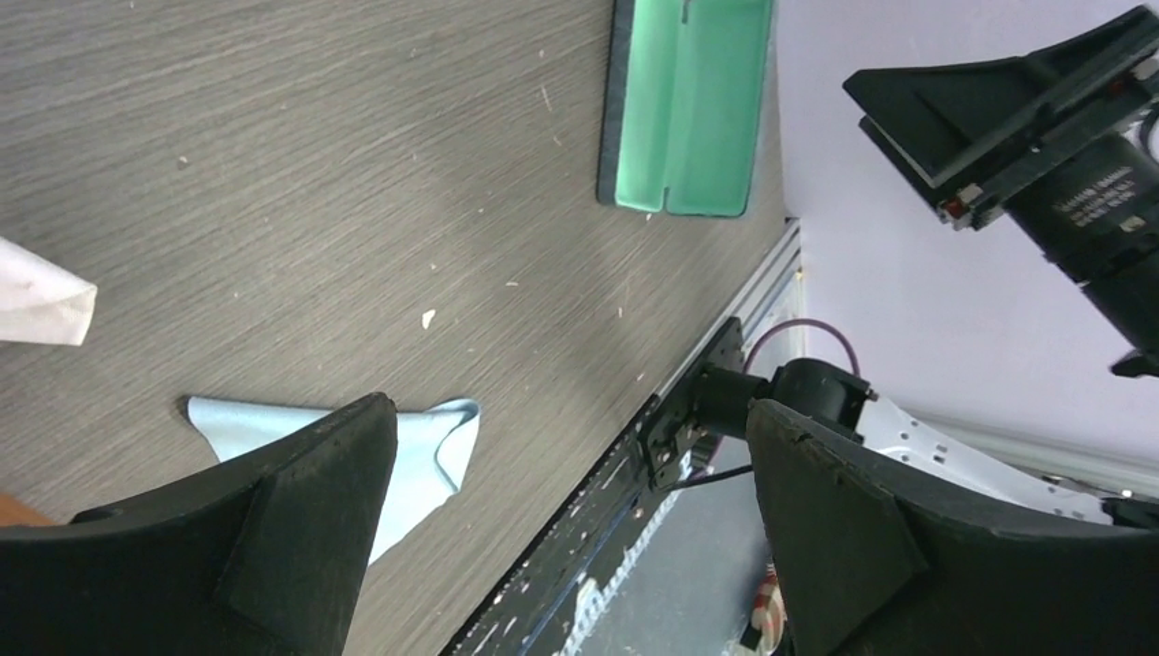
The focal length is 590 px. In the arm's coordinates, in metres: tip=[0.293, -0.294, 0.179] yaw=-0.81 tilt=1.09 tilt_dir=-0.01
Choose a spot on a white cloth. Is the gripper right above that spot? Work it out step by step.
White cloth: pixel (45, 297)
Spot straight below the gripper: (263, 332)
Gap right in the picture ≈ -0.070 m
Gap up in the picture ≈ 0.022 m
Picture right, in the arm's axes = (cos(yaw), sin(yaw)) = (cos(-0.81), sin(-0.81)) = (0.689, -0.724)
Picture up, in the arm's axes = (-sin(yaw), cos(yaw)) = (0.724, 0.689)
Move = gap right × picture right + gap up × picture up = -0.070 × (0.689, -0.724) + 0.022 × (0.724, 0.689) = (-0.032, 0.066) m
Target = tip + move = (0.293, -0.294) + (-0.032, 0.066) = (0.261, -0.228) m
Length of the move = √((-0.032)² + 0.066²) = 0.073 m
Lined up (within 0.02 m)? 0.073 ≥ 0.02, so no
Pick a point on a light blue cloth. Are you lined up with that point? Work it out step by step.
Light blue cloth: pixel (239, 427)
Spot straight below the gripper: (263, 332)
Gap right in the picture ≈ -0.014 m
Gap up in the picture ≈ -0.038 m
Picture right, in the arm's axes = (cos(yaw), sin(yaw)) = (cos(-0.81), sin(-0.81)) = (0.689, -0.724)
Picture up, in the arm's axes = (-sin(yaw), cos(yaw)) = (0.724, 0.689)
Move = gap right × picture right + gap up × picture up = -0.014 × (0.689, -0.724) + (-0.038) × (0.724, 0.689) = (-0.037, -0.016) m
Target = tip + move = (0.293, -0.294) + (-0.037, -0.016) = (0.256, -0.310) m
Length of the move = √((-0.037)² + (-0.016)²) = 0.040 m
Lined up (within 0.02 m)? 0.040 ≥ 0.02, so no
